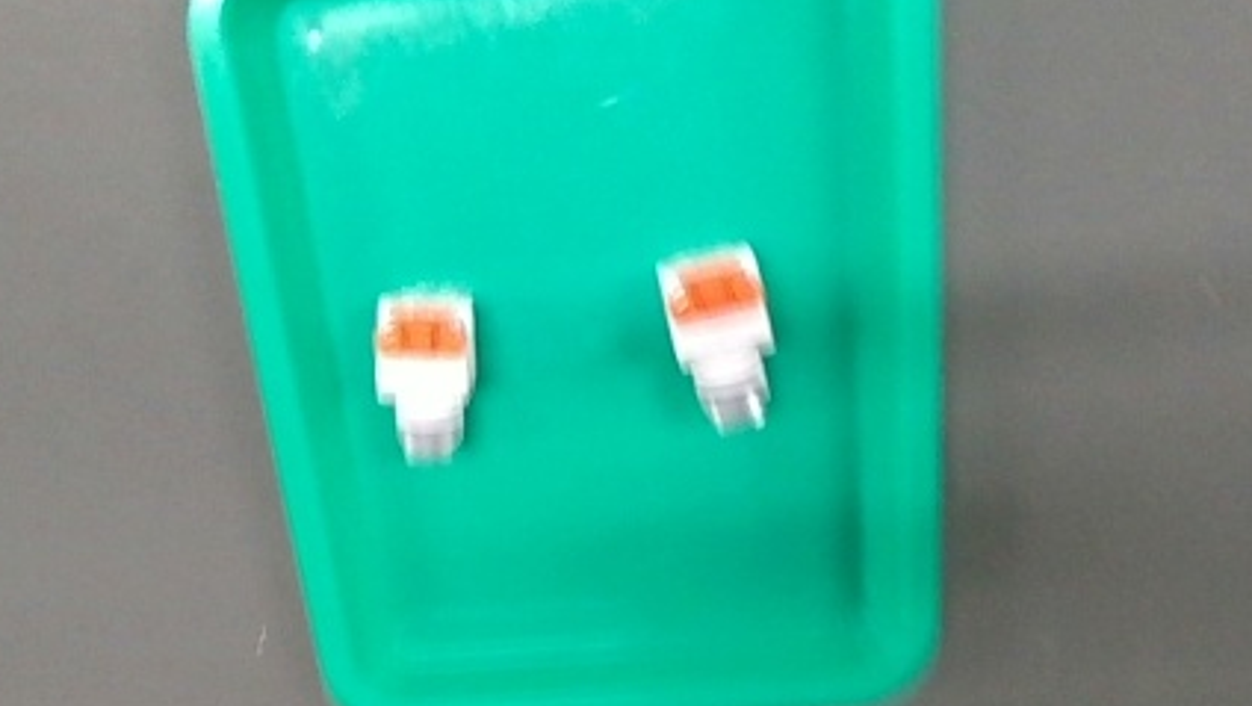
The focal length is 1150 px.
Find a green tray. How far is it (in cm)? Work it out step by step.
Position in the image: (532, 90)
Opposite edges: (254, 356), (941, 258)
Size in pixels = sqrt((941 - 254)^2 + (356 - 258)^2) = 694 px
Physical size ≈ 26.5 cm
Distance = focal length * physical size / size in pixels = 1150 * 26.5 / 694 = 43.9 cm
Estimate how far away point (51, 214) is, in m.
0.47
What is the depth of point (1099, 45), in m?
0.42
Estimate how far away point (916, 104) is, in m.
0.40
